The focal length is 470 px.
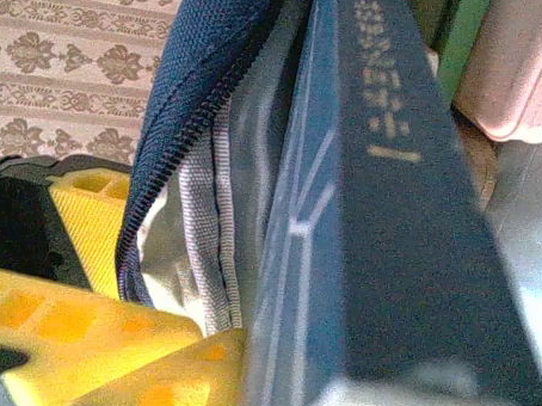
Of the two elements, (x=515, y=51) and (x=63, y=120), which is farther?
(x=63, y=120)

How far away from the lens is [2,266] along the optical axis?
15.1 cm

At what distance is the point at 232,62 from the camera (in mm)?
102

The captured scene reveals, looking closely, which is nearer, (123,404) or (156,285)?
(123,404)

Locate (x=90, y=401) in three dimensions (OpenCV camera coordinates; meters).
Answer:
(-0.025, 0.028, 0.066)

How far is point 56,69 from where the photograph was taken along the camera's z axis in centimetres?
71.7

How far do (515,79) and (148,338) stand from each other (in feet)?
0.67

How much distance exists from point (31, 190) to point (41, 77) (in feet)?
2.17

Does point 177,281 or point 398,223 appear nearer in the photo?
point 398,223

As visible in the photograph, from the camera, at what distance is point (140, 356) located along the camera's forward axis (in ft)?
0.32

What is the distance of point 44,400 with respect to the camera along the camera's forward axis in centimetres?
8.8

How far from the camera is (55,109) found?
0.71 metres

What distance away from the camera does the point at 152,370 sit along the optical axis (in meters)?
0.07

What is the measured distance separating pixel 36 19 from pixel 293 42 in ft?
2.46

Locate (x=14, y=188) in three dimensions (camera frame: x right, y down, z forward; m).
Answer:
(-0.082, -0.005, 0.147)

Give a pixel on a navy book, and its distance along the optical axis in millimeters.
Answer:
(392, 185), 50 millimeters

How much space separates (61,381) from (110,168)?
85 mm

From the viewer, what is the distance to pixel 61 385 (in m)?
0.09
